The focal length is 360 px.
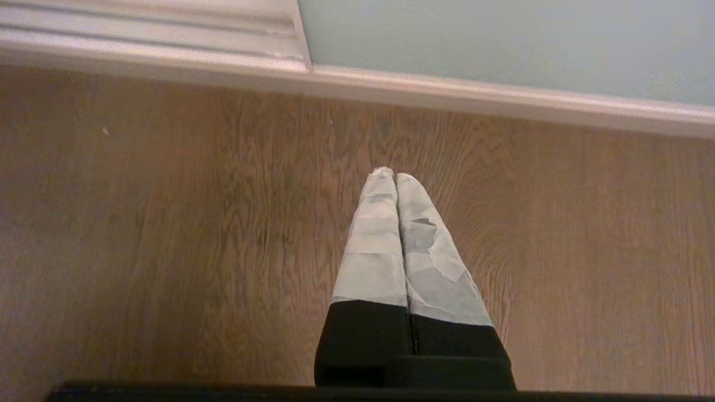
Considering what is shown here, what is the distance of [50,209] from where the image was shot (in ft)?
1.976

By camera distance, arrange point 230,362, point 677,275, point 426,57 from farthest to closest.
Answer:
point 677,275, point 230,362, point 426,57

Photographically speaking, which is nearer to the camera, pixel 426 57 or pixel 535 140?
pixel 426 57

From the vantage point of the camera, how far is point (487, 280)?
0.604 m

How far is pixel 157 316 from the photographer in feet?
1.907

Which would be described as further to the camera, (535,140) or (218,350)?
(535,140)

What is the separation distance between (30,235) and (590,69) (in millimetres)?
909

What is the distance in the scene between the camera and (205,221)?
1.987 feet

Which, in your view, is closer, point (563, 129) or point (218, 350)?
point (218, 350)

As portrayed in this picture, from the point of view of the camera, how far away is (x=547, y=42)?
0.452 metres

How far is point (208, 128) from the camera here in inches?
24.77

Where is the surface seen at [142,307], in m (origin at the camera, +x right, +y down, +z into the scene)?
(-0.352, 0.172, 0.583)

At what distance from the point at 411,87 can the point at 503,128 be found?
0.190 metres

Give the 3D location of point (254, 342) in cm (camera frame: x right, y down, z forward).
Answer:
(-16.7, 22.6, 57.9)

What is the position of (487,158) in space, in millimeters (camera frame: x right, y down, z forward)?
(228, -77, 633)

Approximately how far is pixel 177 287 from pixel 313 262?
22.6 cm

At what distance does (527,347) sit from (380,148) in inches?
16.32

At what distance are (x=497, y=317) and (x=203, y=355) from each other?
48.5 centimetres

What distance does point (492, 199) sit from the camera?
2.047 ft

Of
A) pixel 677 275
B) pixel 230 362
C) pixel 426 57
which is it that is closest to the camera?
pixel 426 57

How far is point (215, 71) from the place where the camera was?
1.994ft

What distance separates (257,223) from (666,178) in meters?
0.732

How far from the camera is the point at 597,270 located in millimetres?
616
